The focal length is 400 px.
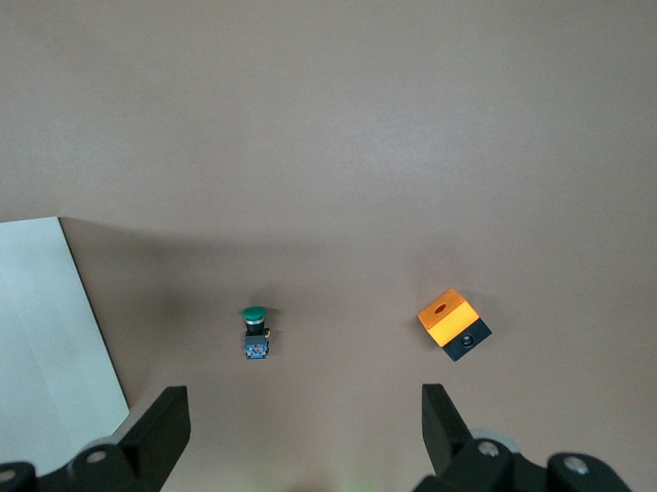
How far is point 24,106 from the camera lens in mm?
597

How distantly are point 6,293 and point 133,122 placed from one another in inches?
11.50

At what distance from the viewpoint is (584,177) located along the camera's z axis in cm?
61.4

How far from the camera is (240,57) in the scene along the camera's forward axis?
23.08 inches

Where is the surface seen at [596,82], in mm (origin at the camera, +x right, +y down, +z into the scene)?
(399, -248, 590)

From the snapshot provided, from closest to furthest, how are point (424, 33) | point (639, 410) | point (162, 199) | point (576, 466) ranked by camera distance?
point (576, 466) < point (424, 33) < point (162, 199) < point (639, 410)

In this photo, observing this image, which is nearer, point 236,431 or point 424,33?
point 424,33

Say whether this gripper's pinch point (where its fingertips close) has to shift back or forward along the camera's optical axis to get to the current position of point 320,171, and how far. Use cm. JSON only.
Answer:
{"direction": "forward", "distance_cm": 45.1}

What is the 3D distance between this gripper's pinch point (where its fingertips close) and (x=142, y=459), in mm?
65

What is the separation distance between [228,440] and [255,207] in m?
0.414

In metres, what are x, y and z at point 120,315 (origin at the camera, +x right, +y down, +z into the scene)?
(-0.349, 0.112, 0.655)

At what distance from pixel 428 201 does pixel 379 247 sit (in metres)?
0.106

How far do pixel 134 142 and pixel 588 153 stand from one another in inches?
27.55

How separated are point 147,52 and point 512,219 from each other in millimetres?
613

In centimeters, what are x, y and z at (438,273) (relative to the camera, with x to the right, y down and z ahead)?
(17.4, 4.1, 64.1)

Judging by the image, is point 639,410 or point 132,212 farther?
point 639,410

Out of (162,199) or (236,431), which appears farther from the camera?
(236,431)

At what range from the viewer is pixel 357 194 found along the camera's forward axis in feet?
2.037

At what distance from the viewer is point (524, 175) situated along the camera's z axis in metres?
0.614

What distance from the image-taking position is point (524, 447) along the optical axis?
2.281 feet

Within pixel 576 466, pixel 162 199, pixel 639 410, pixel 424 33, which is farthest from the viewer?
pixel 639 410

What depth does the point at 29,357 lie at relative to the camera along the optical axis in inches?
19.74

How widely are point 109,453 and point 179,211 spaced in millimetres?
561

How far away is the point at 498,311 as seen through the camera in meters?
0.651

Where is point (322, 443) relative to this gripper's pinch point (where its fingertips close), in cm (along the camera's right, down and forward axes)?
(-0.3, 28.6, 53.3)

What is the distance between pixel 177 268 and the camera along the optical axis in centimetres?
64.2

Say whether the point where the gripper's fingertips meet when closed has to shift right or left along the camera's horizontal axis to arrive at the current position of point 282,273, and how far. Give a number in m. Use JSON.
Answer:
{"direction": "left", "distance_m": 0.067}
